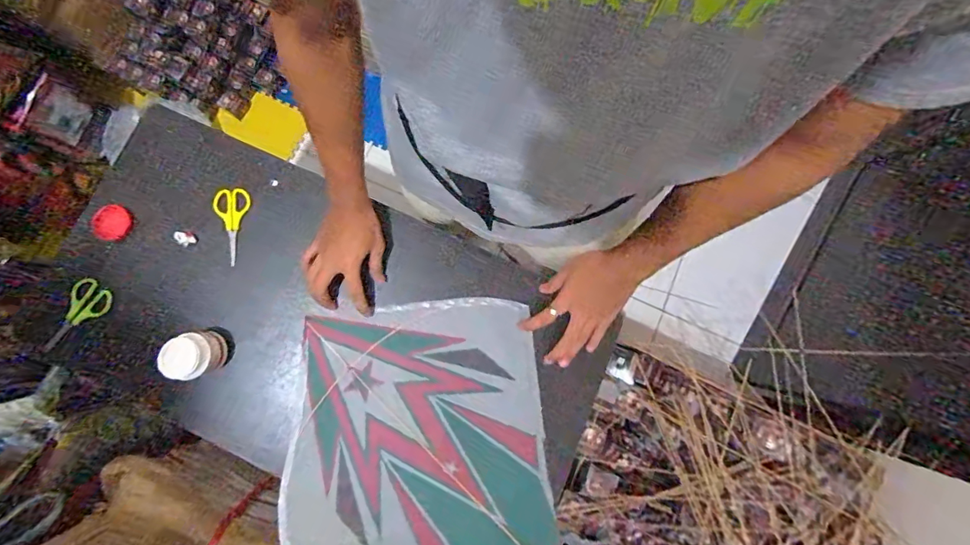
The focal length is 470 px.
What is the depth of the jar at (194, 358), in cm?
63.3
